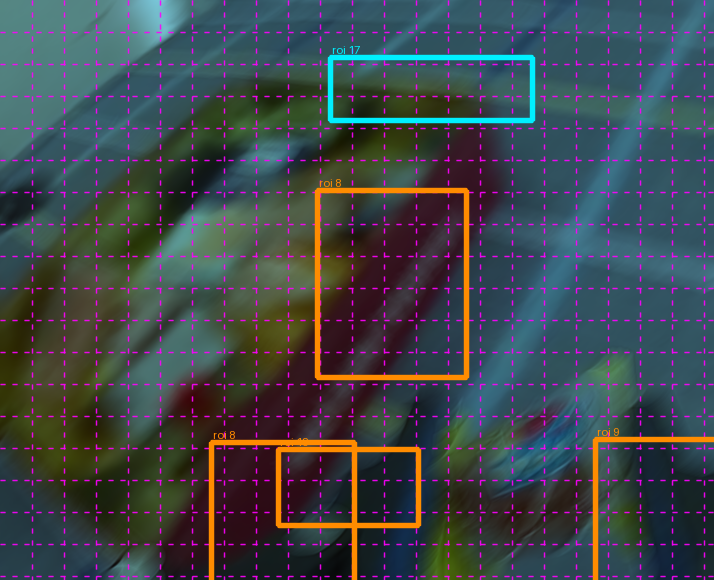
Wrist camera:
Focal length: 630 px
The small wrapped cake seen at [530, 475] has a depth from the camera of 10.2 centimeters.
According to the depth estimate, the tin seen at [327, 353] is 20.9 centimeters from the camera.
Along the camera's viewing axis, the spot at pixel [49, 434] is 28.2 centimeters out.
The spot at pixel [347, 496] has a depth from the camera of 9.4 centimeters.
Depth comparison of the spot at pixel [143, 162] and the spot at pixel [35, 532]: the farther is the spot at pixel [143, 162].
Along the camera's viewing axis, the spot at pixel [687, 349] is 20.3 centimeters out.
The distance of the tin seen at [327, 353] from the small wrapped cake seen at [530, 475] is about 11.5 centimeters.
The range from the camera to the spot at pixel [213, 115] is 35.9 centimeters.
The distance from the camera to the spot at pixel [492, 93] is 36.3 centimeters.
